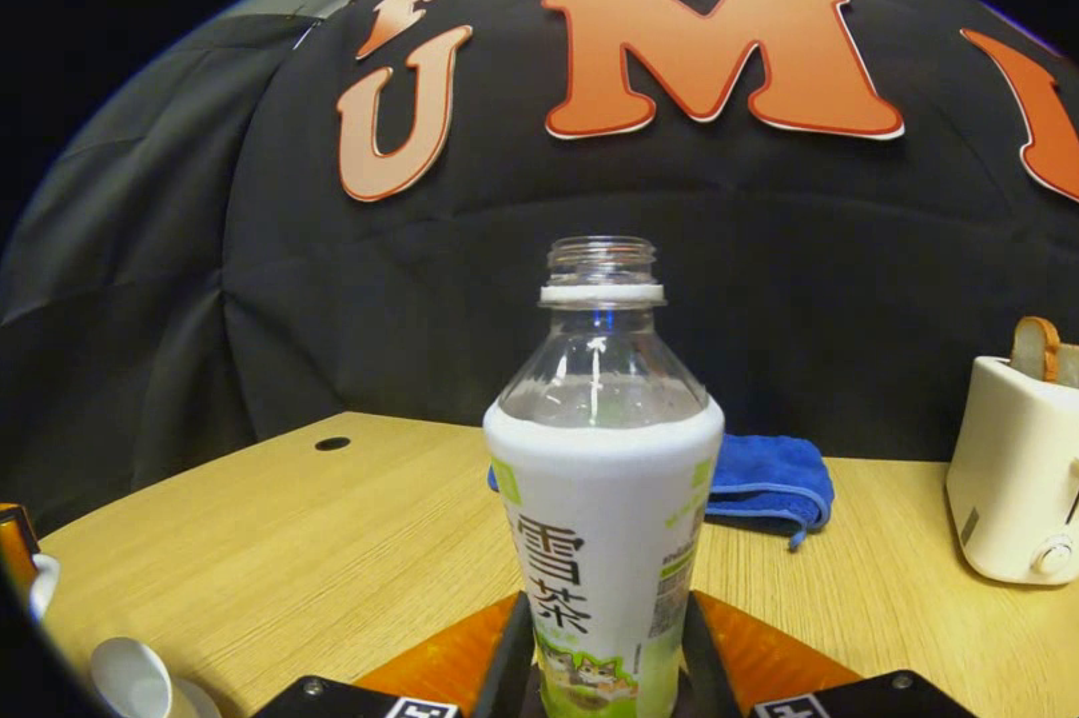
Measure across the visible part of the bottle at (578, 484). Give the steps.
Real size ≈ 4.7 cm
Edge pixels: (492, 469), (704, 507)
Size in the image = √((704 − 492)² + (507 − 469)²) = 215 px
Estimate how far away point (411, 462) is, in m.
0.439
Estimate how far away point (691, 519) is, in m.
0.094
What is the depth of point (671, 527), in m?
0.090
